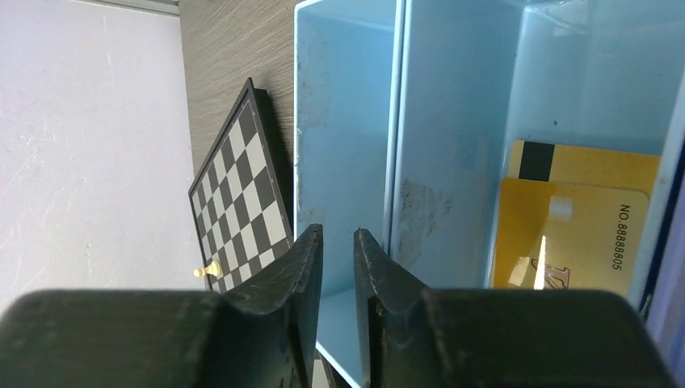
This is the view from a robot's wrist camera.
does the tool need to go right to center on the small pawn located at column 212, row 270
Nope
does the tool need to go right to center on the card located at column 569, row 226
Yep
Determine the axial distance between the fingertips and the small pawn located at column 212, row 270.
14.5 centimeters
